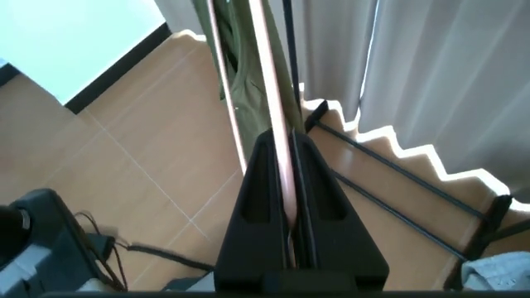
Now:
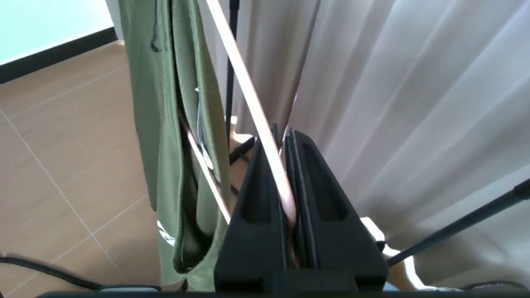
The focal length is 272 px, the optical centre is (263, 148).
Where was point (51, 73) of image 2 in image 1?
[127, 80]
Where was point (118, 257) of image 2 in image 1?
[217, 239]
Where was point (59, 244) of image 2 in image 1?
[167, 232]
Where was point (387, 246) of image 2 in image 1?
[515, 200]
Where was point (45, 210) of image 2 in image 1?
[150, 204]
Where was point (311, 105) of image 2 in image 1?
[392, 50]
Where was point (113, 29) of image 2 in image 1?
[166, 24]
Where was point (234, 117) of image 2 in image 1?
[302, 84]
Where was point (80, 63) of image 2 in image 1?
[147, 65]
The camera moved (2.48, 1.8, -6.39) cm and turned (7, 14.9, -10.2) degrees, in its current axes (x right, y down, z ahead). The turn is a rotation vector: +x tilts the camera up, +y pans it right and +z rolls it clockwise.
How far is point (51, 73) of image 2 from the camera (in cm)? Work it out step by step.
Same point in image 1: (127, 80)
Lens distortion: small
With the camera's turn undone = (127, 80) rotated by (-7, -14.9, 10.2) degrees = (44, 72)
Disparity in x = 44 - 51 = -7 px, too small to triangulate
Estimated depth ≈ 156.8 cm
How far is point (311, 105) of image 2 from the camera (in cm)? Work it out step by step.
Same point in image 1: (392, 50)
Lens distortion: small
With the camera's turn undone = (392, 50) rotated by (-7, -14.9, 10.2) degrees = (322, 108)
Disparity in x = 322 - 311 = 11 px
Pixels from centre = 322 - 263 = 59 px
Depth = (focal length × move right - pixels from centre × move ahead) / disparity = (272 × 2.48 - 59 × (-6.39)) / 11 = (674.56 - (-377.01)) / 11 = 1051.57 / 11 = 95.6 cm
